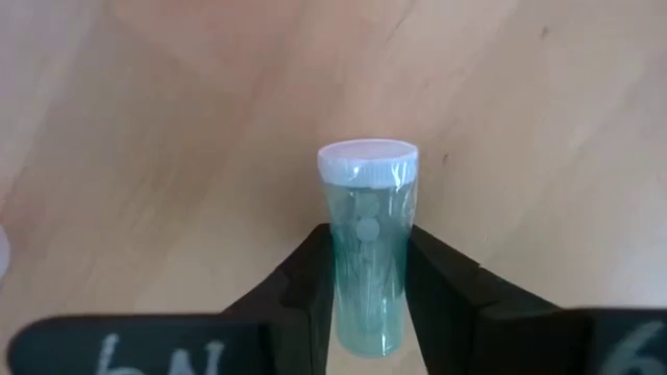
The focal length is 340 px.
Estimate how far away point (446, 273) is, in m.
0.072
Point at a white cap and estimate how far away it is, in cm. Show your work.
Pixel: (360, 163)
Edge pixels: (318, 163), (418, 163)
Size in pixels = 418 - 318 = 100 px
Actual size ≈ 2.8 cm
Distance = focal length × actual size / size in pixels = 340 × 2.8 / 100 = 9.5 cm
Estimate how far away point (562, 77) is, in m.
0.102
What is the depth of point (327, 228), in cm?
10.4
